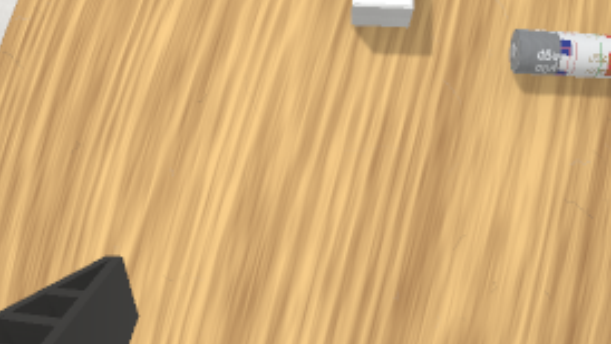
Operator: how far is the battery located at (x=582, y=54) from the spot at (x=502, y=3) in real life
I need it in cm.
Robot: 5.0
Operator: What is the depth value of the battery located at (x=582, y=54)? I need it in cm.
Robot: 28.7
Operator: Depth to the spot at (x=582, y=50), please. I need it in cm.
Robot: 28.7
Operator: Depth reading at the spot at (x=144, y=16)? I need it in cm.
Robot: 32.2
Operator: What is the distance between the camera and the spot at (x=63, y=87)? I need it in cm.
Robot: 31.9
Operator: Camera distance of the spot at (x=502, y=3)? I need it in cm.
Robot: 31.4
